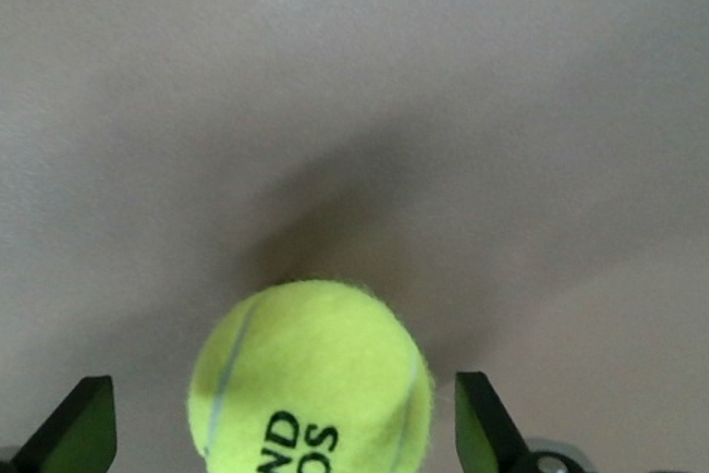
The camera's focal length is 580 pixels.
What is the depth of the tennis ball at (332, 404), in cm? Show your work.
Actual size ≈ 6.5 cm
Edges: (187, 404), (431, 404)
Apparent size = 431 − 187 = 244 px
Distance = focal length × actual size / apparent size = 580 × 6.5 / 244 = 15.5 cm
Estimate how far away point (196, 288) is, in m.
0.192
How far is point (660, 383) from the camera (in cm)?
20.4
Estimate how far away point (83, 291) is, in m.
0.192
